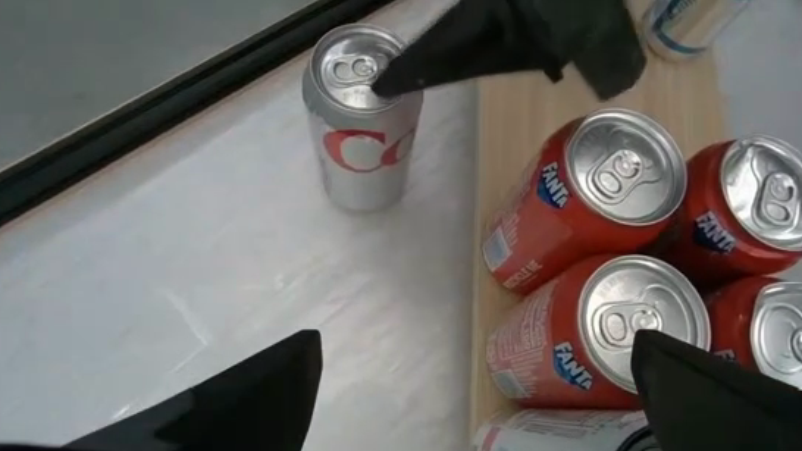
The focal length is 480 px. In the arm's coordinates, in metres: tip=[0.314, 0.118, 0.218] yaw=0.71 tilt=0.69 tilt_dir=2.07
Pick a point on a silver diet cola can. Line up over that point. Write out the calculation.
Silver diet cola can: pixel (363, 124)
Where the gripper would land: (389, 398)
Gap right in the picture ≈ -0.027 m
Gap up in the picture ≈ 0.128 m
Picture right, in the arm's axes = (cos(yaw), sin(yaw)) = (cos(0.71), sin(0.71)) = (0.758, 0.652)
Picture up, in the arm's axes = (-sin(yaw), cos(yaw)) = (-0.652, 0.758)
Move = gap right * picture right + gap up * picture up = -0.027 * (0.758, 0.652) + 0.128 * (-0.652, 0.758) = (-0.104, 0.079) m
New position = tip + move = (0.314, 0.118) + (-0.104, 0.079) = (0.210, 0.197) m
Distance to move = sqrt((-0.104)^2 + 0.079^2) = 0.131 m
Lined up to begin with (within 0.02 m)? 0.131 >= 0.02, so no
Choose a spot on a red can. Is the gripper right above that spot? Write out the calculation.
Red can: pixel (592, 204)
Where the gripper would land: (389, 398)
Gap right in the picture ≈ 0.066 m
Gap up in the picture ≈ 0.067 m
Picture right, in the arm's axes = (cos(yaw), sin(yaw)) = (cos(0.71), sin(0.71)) = (0.758, 0.652)
Picture up, in the arm's axes = (-sin(yaw), cos(yaw)) = (-0.652, 0.758)
Move = gap right * picture right + gap up * picture up = 0.066 * (0.758, 0.652) + 0.067 * (-0.652, 0.758) = (0.006, 0.094) m
New position = tip + move = (0.314, 0.118) + (0.006, 0.094) = (0.320, 0.212) m
Distance to move = sqrt(0.006^2 + 0.094^2) = 0.094 m
Lined up (within 0.02 m)? 0.094 >= 0.02, so no
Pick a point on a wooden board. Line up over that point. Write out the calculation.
Wooden board: pixel (528, 105)
Where the gripper would land: (389, 398)
Gap right in the picture ≈ 0.090 m
Gap up in the picture ≈ 0.203 m
Picture right, in the arm's axes = (cos(yaw), sin(yaw)) = (cos(0.71), sin(0.71)) = (0.758, 0.652)
Picture up, in the arm's axes = (-sin(yaw), cos(yaw)) = (-0.652, 0.758)
Move = gap right * picture right + gap up * picture up = 0.090 * (0.758, 0.652) + 0.203 * (-0.652, 0.758) = (-0.064, 0.213) m
New position = tip + move = (0.314, 0.118) + (-0.064, 0.213) = (0.250, 0.331) m
Distance to move = sqrt((-0.064)^2 + 0.213^2) = 0.222 m
Lined up to begin with (within 0.02 m)? 0.222 >= 0.02, so no
